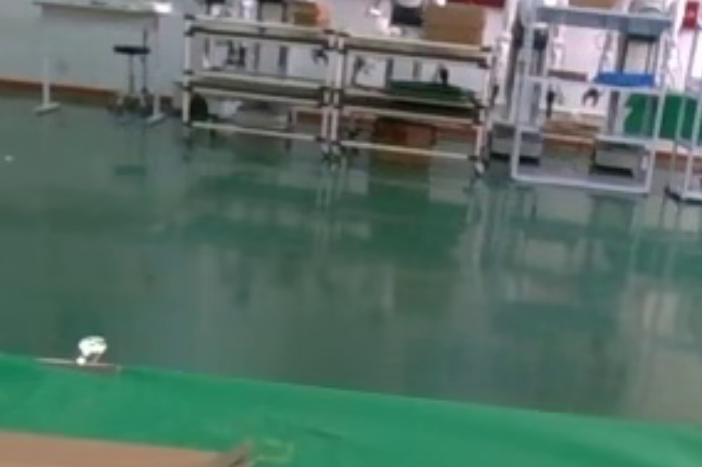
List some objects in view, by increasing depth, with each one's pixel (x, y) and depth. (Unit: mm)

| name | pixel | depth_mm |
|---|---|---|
| open brown cardboard box | [448, 23] | 6464 |
| white desk | [144, 16] | 6642 |

